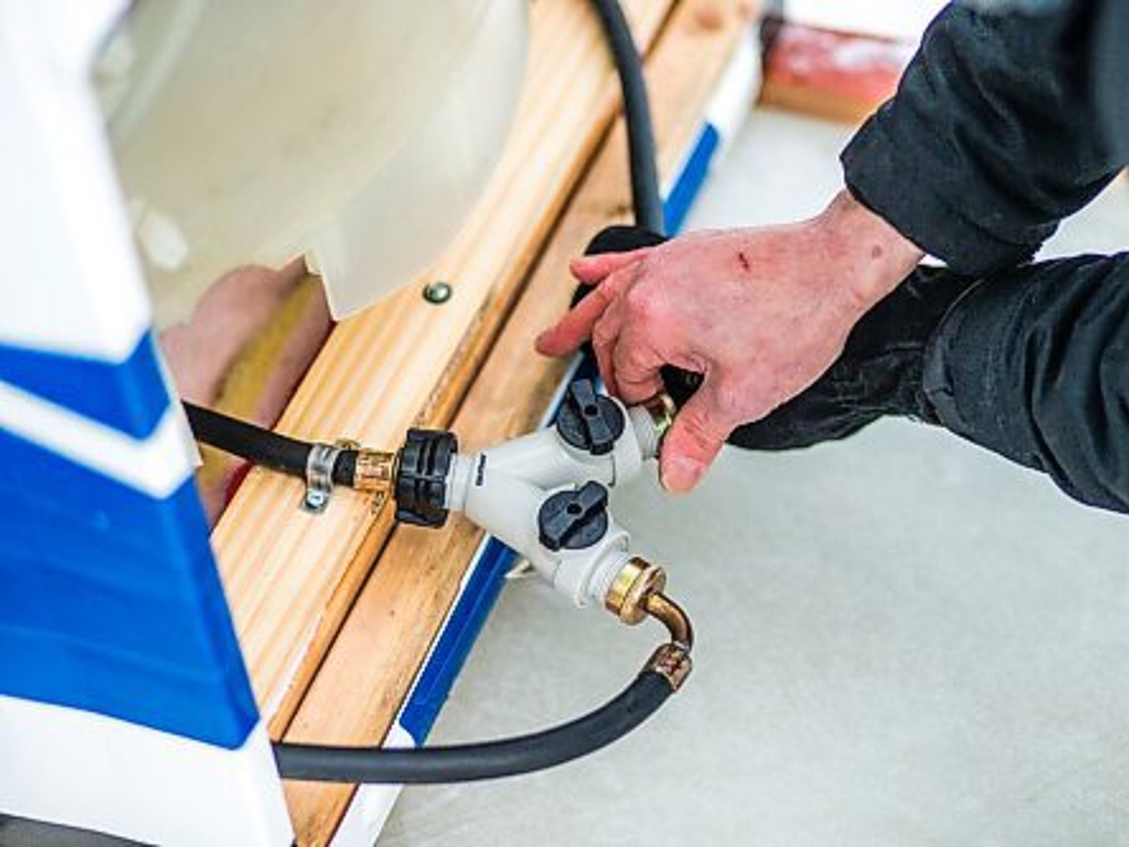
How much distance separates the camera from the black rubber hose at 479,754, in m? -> About 1.35 m.
